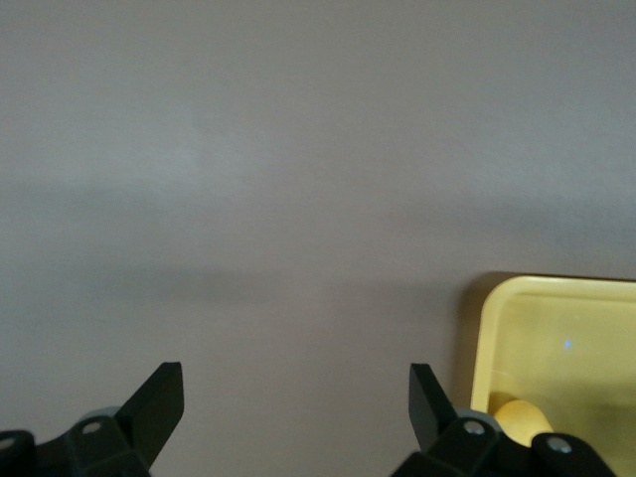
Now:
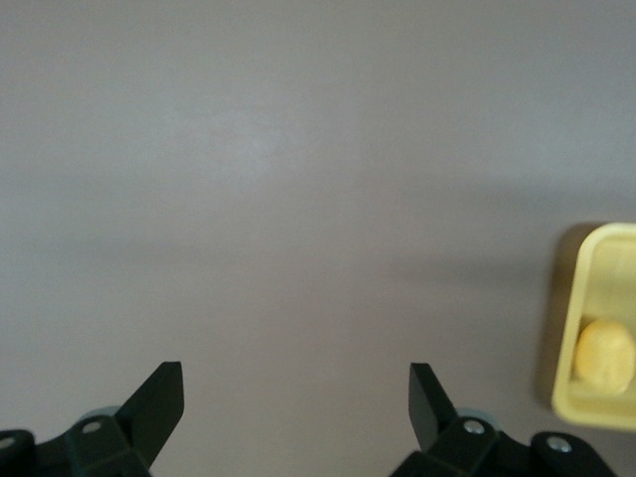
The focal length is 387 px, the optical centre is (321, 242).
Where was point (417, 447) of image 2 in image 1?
on the gripper
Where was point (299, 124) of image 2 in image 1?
[114, 136]
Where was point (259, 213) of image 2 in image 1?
[69, 251]
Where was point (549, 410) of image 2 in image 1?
out of view
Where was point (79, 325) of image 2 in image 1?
out of view
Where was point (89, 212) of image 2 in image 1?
out of view
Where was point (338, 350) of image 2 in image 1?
[177, 432]
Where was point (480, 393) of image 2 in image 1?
out of view
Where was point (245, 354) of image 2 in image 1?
hidden
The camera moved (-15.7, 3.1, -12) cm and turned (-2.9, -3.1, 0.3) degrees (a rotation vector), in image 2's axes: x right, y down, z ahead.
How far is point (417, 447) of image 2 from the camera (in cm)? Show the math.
Same point in image 1: it moves with the camera, so can't triangulate
Depth by eye: about 56.0 cm
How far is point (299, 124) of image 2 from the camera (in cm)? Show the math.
Same point in image 1: (114, 136)
Lens distortion: small
With the camera's turn undone = (114, 136) rotated by (2.9, 3.1, -0.3) degrees = (137, 119)
Disparity in x = 137 - 299 = -162 px
Pixels from centre = 137 - 321 = -184 px
Depth = (focal length * move right - pixels from centre * move ahead) / disparity = (387 * (-15.7) - (-184) * (-12)) / (-162) = (-6075.9 - 2208) / (-162) = -8283.9 / (-162) = 51.1 cm
